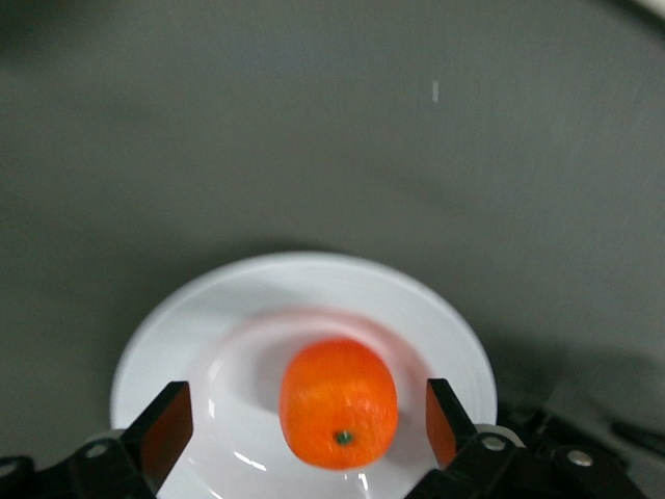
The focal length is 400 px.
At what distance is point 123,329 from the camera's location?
242mm

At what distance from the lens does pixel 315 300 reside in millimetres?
218

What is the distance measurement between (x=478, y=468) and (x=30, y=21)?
0.831ft

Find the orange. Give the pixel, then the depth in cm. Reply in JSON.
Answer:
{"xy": [339, 403], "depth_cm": 20.0}

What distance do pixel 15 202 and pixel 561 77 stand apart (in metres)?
0.297

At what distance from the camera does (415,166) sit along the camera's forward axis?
21.7 centimetres

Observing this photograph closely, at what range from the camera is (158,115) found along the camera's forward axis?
204 millimetres

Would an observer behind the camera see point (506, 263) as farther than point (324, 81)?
Yes

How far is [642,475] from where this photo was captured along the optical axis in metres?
0.264

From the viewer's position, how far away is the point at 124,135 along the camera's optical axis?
0.207 metres

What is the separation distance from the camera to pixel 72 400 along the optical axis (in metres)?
0.256

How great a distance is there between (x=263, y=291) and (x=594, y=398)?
23.5cm

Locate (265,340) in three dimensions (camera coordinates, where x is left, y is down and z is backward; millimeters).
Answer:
(41, 50, -234)

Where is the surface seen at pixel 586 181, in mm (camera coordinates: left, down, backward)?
(-140, -41, -223)

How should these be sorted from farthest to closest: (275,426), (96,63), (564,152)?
(275,426), (564,152), (96,63)

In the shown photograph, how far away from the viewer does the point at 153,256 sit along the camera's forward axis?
0.747 ft

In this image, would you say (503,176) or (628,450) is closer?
(503,176)

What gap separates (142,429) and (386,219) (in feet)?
0.508
